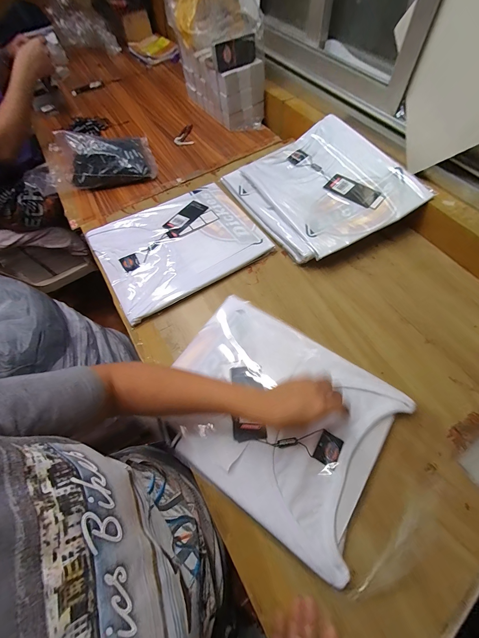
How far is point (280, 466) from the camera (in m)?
0.39
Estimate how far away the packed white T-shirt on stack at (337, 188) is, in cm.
58.1
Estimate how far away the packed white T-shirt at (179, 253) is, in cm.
57.7
